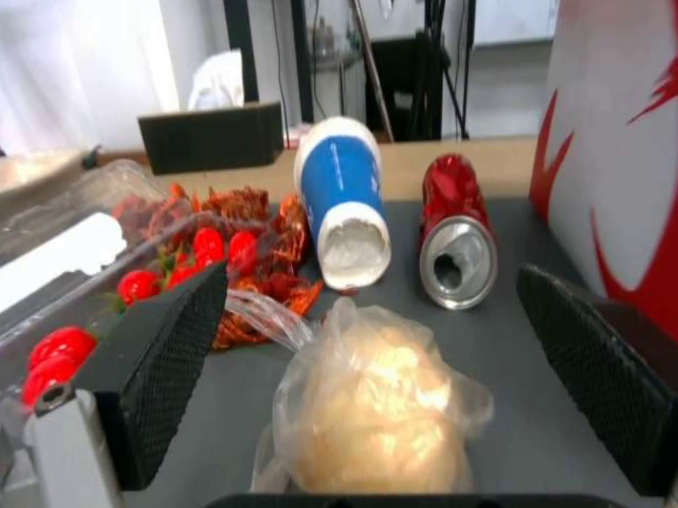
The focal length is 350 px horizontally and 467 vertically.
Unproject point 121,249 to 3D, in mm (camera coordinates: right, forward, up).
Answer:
(-200, 321, 3)

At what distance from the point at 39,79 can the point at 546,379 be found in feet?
3.181

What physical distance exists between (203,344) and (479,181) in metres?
0.433

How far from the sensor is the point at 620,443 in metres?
0.078

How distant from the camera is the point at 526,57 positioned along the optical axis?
2240 mm

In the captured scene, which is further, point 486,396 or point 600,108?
point 600,108

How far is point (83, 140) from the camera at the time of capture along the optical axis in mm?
760

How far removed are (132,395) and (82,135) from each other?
0.885 meters

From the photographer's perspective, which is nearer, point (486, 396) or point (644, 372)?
point (644, 372)

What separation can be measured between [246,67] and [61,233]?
0.569m

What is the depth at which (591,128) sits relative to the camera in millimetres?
217

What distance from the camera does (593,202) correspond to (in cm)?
21.8

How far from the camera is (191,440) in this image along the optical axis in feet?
0.629

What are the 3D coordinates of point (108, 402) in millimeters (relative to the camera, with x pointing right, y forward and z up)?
(-43, 66, -21)

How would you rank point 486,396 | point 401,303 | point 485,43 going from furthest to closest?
point 485,43 → point 401,303 → point 486,396

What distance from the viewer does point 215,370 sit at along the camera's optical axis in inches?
9.13

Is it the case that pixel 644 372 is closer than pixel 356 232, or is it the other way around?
pixel 644 372

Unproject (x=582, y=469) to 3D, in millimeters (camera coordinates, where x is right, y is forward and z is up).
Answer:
(112, 158, -75)

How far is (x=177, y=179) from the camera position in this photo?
603mm

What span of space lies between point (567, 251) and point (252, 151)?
0.478 metres

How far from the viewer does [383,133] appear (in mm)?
2625

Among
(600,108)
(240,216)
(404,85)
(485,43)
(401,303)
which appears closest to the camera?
(600,108)

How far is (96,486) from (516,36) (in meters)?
2.446
